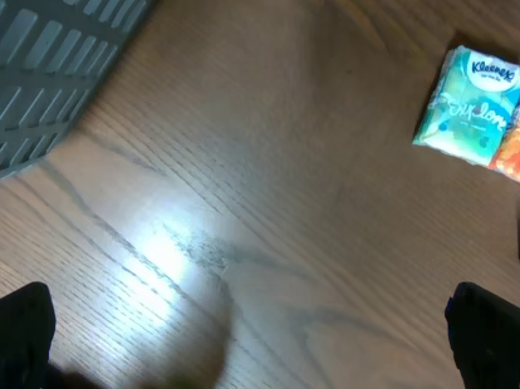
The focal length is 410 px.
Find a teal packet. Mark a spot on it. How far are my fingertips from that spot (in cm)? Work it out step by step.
Where the fingertips would meet: at (243, 308), depth ~ 9.5 cm
Teal packet: at (482, 82), depth ~ 28.1 cm
Ahead = object depth - fingertip depth = 28.1 - 9.5 = 18.6 cm
Right of the fingertips ~ 16.5 cm
Down from the fingertips ~ -9.1 cm
Distance = sqrt(ahead**2 + right**2 + down**2) = sqrt(18.6**2 + 16.5**2 + (-9.1)**2) = 26.5 cm
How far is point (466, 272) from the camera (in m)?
0.326
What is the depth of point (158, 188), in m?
0.336
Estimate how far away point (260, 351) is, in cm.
34.4
